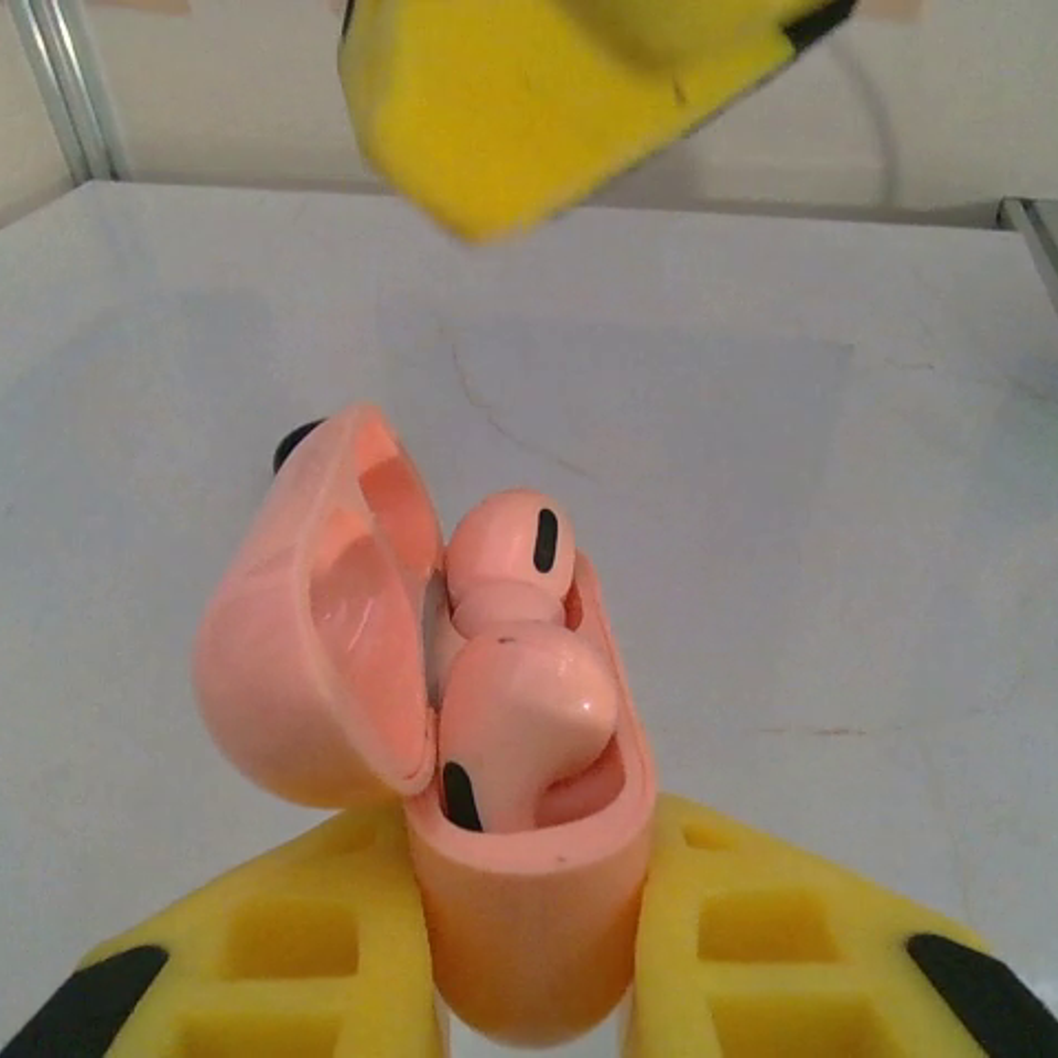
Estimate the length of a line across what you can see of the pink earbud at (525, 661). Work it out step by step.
True span ≈ 1.3 cm
Endpoints: (448, 661), (605, 661)
Span in the image = 605 − 448 = 157 px
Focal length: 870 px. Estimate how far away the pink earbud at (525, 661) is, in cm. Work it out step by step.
Distance = focal length × true span / span in the image = 870 × 1.3 / 157 = 7.2 cm
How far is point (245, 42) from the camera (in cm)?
66.0
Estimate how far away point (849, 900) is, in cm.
6.7
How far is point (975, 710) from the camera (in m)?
0.268
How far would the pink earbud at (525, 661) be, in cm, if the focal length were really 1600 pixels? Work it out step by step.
Distance = focal length × true span / span in the image = 1600 × 1.3 / 157 = 13.2 cm
